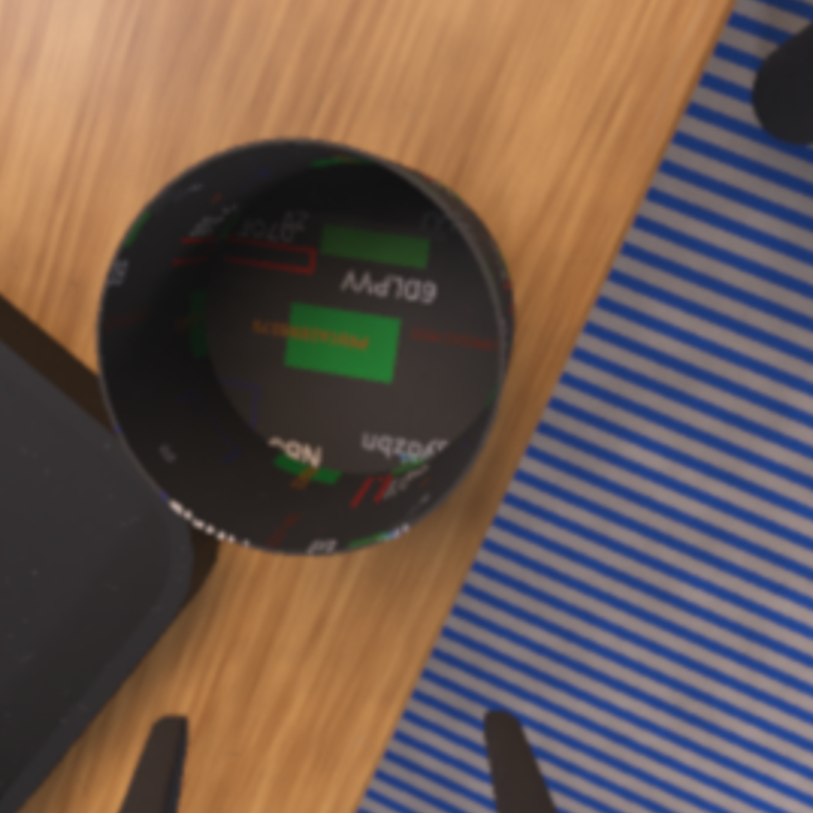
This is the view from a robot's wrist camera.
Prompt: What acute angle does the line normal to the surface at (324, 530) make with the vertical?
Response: 90 deg

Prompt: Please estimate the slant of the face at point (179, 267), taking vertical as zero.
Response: 0 deg

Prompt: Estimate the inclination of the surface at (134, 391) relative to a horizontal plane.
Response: 90 deg

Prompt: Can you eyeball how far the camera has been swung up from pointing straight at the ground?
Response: 13 deg

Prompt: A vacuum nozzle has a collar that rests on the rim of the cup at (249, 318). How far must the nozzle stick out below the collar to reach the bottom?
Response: 3 inches

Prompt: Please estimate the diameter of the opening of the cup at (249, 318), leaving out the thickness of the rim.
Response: 3 inches

